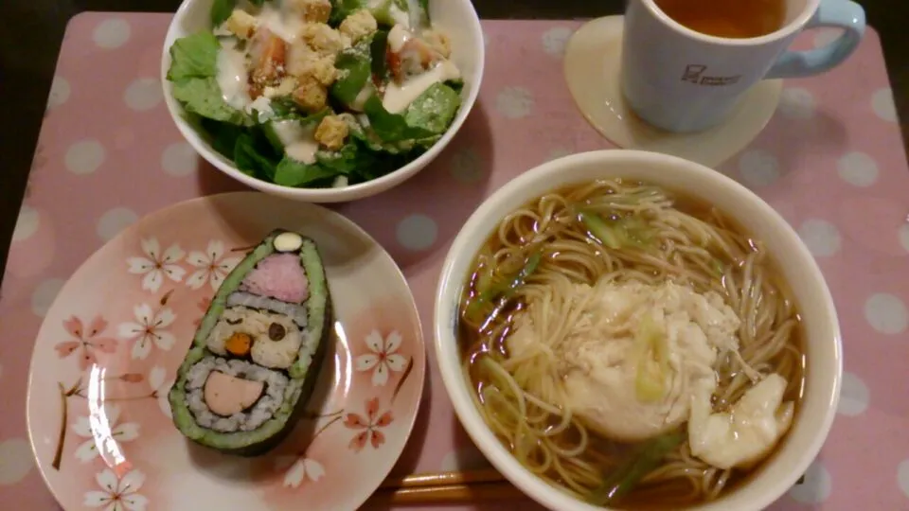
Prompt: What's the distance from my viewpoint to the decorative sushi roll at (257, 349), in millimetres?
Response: 481 mm.

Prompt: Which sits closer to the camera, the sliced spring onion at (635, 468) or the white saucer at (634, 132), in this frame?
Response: The sliced spring onion.

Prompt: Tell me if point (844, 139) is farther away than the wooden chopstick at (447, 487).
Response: Yep.

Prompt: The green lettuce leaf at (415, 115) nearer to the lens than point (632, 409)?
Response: Nope.

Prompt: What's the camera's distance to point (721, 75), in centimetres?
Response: 47.4 cm.

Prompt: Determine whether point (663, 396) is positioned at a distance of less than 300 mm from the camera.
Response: Nope.

